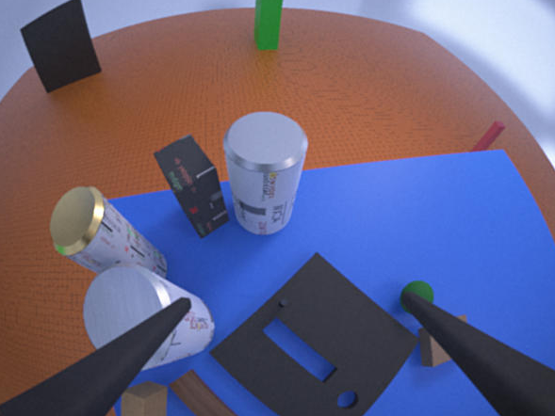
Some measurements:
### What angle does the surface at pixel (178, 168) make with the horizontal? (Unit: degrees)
0

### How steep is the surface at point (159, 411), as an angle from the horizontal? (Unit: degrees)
90

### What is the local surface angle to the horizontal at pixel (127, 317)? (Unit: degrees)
0

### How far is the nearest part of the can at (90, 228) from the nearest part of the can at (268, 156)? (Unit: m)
0.095

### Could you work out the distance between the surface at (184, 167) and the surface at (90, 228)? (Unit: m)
0.091

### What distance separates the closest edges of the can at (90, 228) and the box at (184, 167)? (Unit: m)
0.047

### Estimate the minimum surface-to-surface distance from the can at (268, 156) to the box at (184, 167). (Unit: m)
0.009

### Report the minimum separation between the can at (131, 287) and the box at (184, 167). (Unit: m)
0.063

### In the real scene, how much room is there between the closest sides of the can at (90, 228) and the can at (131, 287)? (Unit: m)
0.013

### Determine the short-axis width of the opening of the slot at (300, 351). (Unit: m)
0.020

